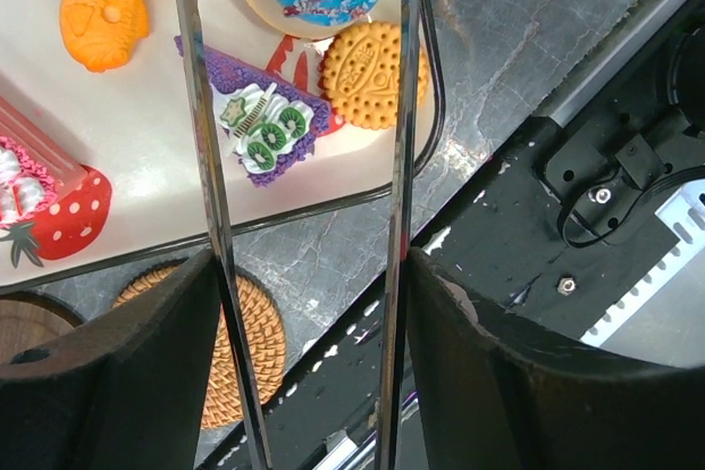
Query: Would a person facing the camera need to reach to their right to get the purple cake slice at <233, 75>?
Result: yes
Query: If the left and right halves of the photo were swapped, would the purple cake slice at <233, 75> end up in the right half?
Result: yes
